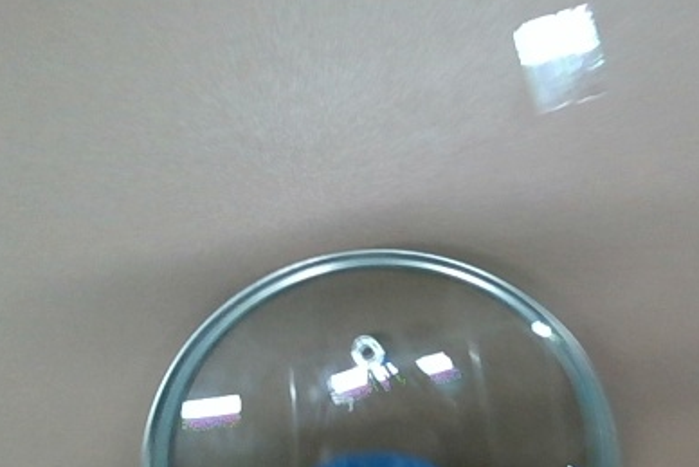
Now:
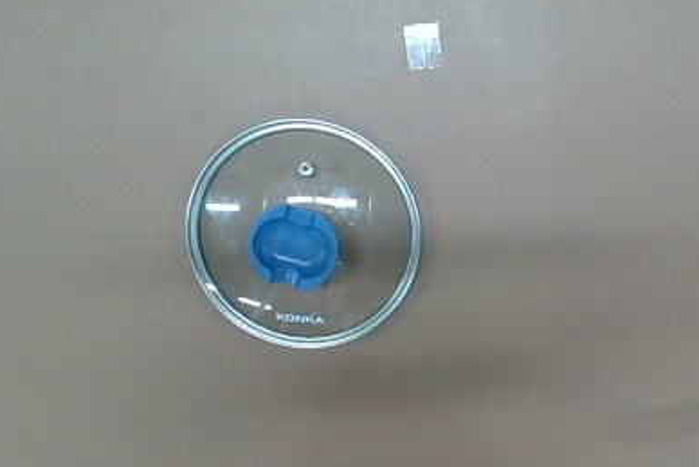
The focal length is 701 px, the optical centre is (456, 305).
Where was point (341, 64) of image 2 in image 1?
[402, 125]
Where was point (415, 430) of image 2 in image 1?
out of view
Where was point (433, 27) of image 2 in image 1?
[577, 18]
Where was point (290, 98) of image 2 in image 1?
[311, 212]
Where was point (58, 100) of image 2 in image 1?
out of view
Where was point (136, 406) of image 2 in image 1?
out of view
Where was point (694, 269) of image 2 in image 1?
out of view
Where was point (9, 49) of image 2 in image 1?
out of view
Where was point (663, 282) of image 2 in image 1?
out of view
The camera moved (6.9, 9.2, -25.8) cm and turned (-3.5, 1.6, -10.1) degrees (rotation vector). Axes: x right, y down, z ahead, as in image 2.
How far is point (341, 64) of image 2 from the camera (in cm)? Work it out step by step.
Same point in image 1: (402, 125)
Lens distortion: small
Without the rotation = (402, 125) rotated by (3.5, -1.6, 10.1) degrees = (418, 70)
Parallax in x = 418 − 341 = 77 px
Pixels from centre = 418 − 456 = -38 px
Depth = (focal length × move right − pixels from centre × move ahead) / parallax = (701 × 6.9 − (-38) × (-25.8)) / 77 = (4836.9 − 980.4) / 77 = 3856.5 / 77 = 50.1 cm
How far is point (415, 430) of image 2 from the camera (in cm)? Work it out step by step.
Same point in image 1: out of view, so can't triangulate
Estimated depth ≈ 57.1 cm
